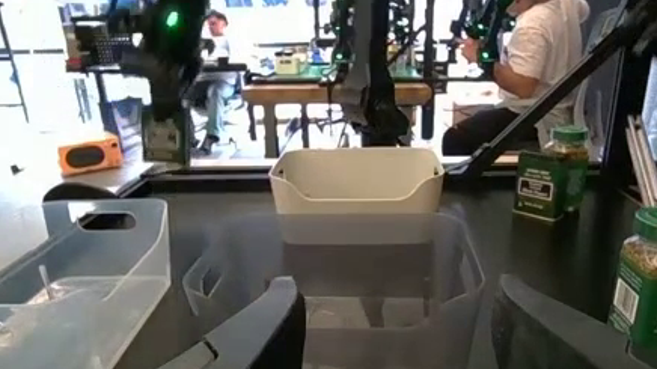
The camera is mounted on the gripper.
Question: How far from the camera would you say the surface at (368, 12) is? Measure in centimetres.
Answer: 67.7 cm

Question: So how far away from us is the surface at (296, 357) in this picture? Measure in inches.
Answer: 3.5 in

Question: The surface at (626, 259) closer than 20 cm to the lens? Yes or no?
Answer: no

